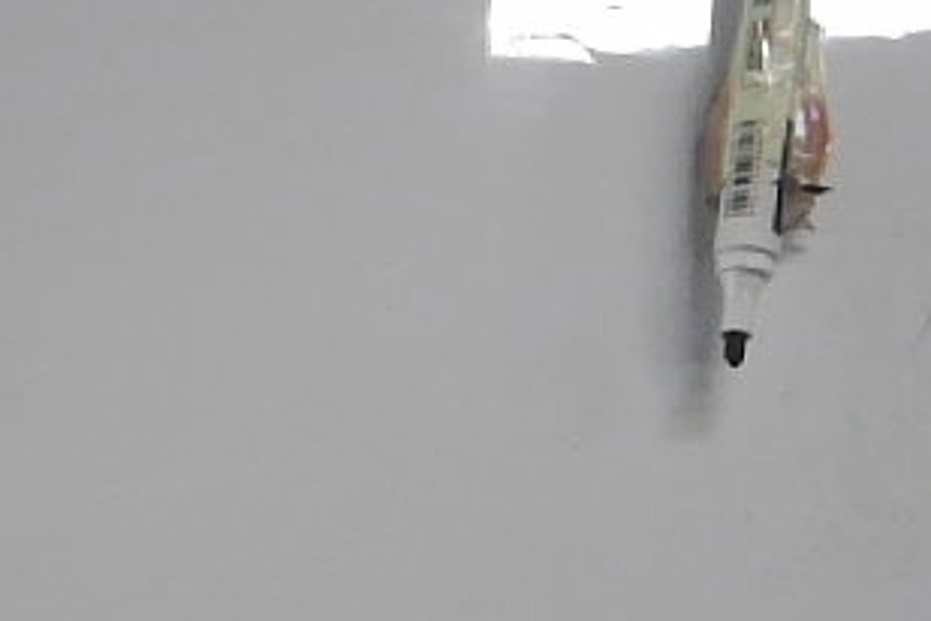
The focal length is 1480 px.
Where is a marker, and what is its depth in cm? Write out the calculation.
Location: (766, 155)
Edge pixels: (712, 110), (824, 110)
Span in the image = 824 − 712 = 112 px
Physical span ≈ 2.7 cm
Depth = focal length × physical span / span in the image = 1480 × 2.7 / 112 = 35.7 cm
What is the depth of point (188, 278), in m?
0.360
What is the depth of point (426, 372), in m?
0.352
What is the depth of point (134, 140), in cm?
36.9
